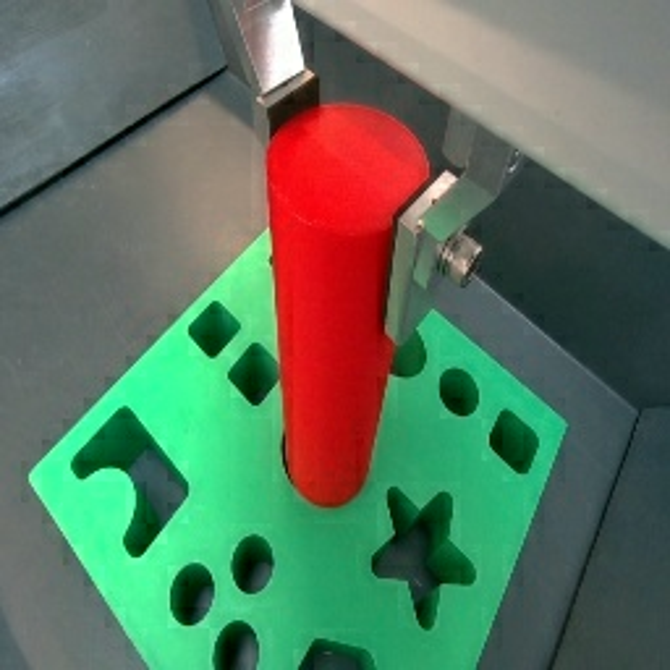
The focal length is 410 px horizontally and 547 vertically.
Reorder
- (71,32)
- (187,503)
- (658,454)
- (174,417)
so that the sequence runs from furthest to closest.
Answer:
(71,32) → (658,454) → (174,417) → (187,503)

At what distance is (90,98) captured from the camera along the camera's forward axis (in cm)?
40.3

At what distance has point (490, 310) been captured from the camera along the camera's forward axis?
1.178 ft

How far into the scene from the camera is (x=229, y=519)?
222 millimetres

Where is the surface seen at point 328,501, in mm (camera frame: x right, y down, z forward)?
(1, 67, 220)

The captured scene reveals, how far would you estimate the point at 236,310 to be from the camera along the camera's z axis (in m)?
0.281

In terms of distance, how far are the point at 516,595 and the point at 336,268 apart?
235 mm

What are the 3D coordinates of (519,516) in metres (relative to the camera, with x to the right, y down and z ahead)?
(0.110, 0.079, 0.233)

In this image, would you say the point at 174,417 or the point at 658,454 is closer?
the point at 174,417

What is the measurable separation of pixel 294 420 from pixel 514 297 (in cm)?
26.0

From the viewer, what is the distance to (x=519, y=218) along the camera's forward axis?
0.336m

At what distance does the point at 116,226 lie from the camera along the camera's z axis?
37.2 cm

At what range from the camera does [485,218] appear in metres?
0.355

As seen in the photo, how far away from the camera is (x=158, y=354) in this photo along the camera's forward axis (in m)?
0.262

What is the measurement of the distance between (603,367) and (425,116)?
0.712ft

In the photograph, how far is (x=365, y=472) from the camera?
8.58 inches

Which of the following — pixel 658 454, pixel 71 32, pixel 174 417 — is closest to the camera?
pixel 174 417

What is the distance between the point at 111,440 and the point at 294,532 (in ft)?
0.407

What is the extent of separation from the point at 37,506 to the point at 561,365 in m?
0.399

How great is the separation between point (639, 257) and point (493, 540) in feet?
0.635

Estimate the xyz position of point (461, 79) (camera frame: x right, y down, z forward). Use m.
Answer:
(0.025, -0.036, 0.076)

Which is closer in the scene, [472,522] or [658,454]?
[472,522]

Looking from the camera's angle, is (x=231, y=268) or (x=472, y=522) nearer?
(x=472, y=522)
